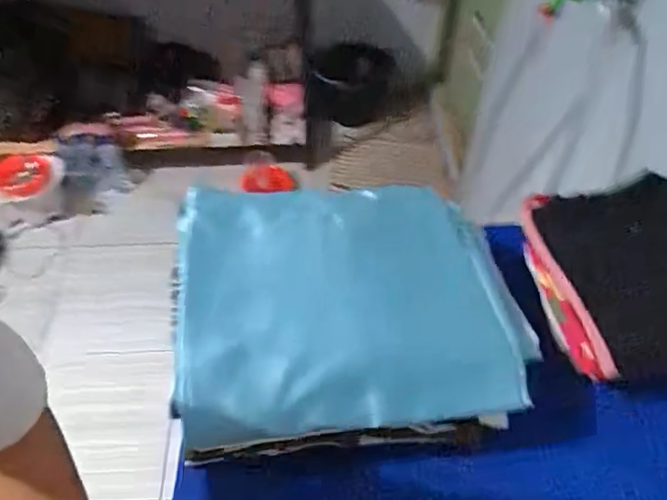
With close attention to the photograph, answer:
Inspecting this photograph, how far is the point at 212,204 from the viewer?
1.900ft

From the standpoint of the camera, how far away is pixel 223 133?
1930 mm

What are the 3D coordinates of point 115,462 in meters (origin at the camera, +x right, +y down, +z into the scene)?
(-0.544, 0.529, 1.345)

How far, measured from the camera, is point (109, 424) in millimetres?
1412

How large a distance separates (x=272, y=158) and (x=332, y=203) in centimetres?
151.3

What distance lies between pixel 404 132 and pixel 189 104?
2.807 ft

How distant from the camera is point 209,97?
191.1 centimetres

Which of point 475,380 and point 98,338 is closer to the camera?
point 475,380

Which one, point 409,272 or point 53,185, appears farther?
point 53,185

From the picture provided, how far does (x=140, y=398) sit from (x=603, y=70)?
1344 millimetres

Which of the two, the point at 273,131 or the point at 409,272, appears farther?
the point at 273,131

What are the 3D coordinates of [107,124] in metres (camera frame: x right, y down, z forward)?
(-0.826, -0.460, 1.974)

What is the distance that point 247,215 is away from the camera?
0.582 meters

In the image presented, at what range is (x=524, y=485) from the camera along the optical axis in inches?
22.80

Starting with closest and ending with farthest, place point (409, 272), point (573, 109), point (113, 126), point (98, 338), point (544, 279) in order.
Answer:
point (409, 272) < point (544, 279) < point (573, 109) < point (98, 338) < point (113, 126)

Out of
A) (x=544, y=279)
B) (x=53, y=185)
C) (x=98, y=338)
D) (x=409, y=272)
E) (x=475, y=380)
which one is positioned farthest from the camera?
(x=53, y=185)

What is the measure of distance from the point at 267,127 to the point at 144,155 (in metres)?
0.447

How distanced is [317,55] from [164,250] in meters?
0.882

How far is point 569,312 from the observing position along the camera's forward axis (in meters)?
0.633

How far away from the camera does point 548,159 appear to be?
4.068ft

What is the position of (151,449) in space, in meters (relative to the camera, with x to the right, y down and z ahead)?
(-0.464, 0.508, 1.375)

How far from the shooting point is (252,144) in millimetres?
1983

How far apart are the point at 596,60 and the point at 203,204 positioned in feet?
2.668
